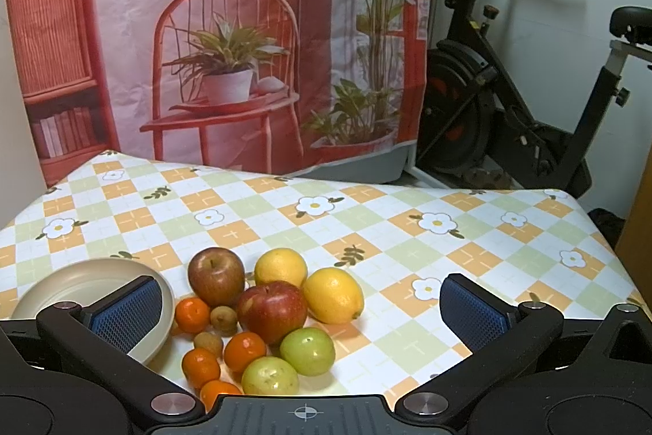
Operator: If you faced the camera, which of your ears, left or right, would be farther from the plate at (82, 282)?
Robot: left
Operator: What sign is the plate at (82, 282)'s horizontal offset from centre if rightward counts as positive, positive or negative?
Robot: negative
